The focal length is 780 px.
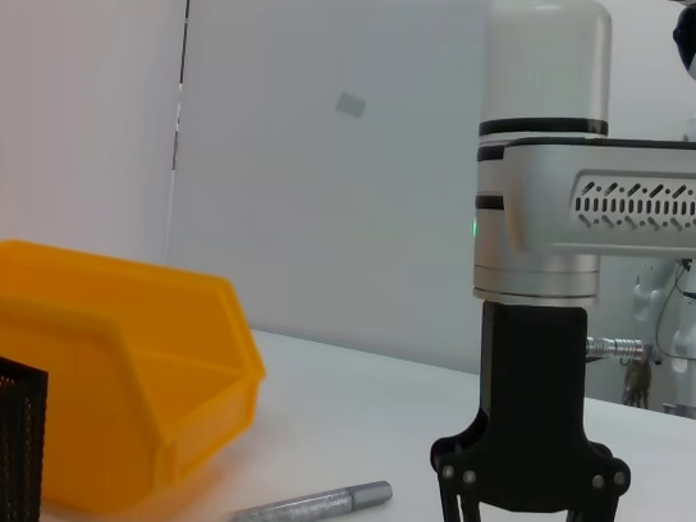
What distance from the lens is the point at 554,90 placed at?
34.9cm

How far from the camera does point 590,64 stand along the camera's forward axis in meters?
0.35

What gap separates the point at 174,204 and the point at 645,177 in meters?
0.65

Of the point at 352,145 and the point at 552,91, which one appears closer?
the point at 552,91

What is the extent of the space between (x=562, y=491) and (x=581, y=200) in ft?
0.42

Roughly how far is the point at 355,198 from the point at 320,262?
8.1cm

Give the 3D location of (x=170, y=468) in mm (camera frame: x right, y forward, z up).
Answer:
(-96, 421, -112)

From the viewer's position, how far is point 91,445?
1.398 feet

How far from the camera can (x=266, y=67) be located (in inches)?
33.32

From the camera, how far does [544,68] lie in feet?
1.15

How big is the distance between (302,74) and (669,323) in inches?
52.57

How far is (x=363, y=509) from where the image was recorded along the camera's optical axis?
49.0 cm

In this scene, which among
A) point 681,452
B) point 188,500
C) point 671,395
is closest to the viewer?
point 188,500

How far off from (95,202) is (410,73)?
34.6 centimetres

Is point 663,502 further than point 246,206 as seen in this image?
No

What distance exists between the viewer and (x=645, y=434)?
695 mm

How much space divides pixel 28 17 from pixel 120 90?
0.15 metres

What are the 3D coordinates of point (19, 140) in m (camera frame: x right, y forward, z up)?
(-0.273, 0.642, 0.101)

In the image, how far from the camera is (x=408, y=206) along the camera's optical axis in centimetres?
83.0

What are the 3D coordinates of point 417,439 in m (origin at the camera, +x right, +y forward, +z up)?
(0.054, 0.616, -0.140)

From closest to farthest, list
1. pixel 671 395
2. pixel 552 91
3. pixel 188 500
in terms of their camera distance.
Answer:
pixel 552 91, pixel 188 500, pixel 671 395

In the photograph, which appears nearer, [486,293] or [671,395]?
[486,293]

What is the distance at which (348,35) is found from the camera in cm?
82.2
